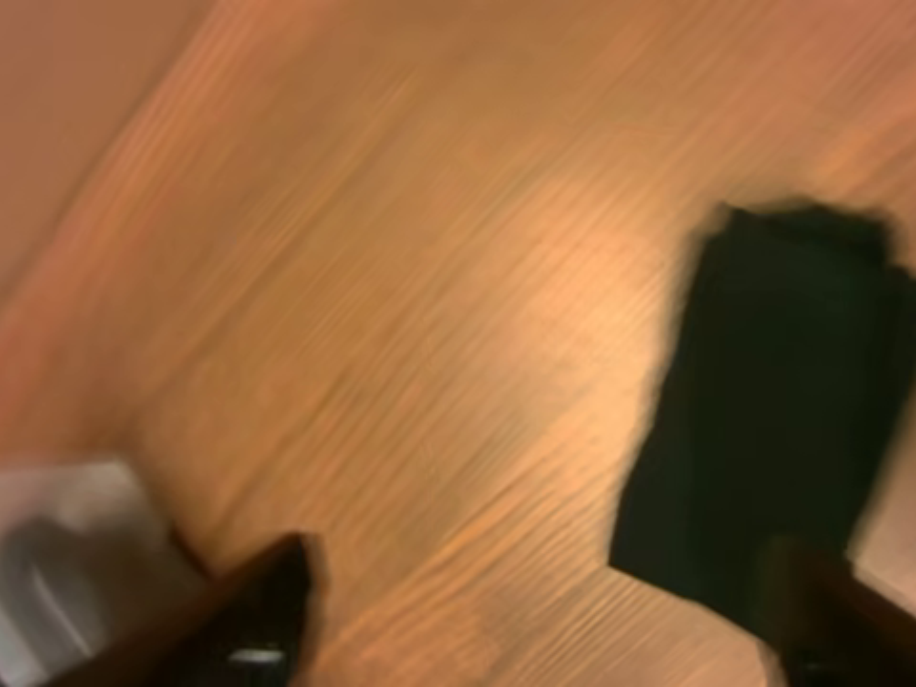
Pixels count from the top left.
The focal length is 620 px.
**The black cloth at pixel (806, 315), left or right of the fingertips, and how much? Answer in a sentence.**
The off-center distance of the black cloth at pixel (806, 315) from the gripper centerline is 0.134m to the right.

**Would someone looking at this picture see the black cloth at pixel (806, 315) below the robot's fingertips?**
No.

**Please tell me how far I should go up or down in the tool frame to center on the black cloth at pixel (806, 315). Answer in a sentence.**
The TCP, moving up or down in the gripper's own frame to center on the black cloth at pixel (806, 315), needs to go 0.046m down.

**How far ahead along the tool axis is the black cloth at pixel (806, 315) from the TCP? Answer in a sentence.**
The axial distance from the jaws to the black cloth at pixel (806, 315) is 0.216m.

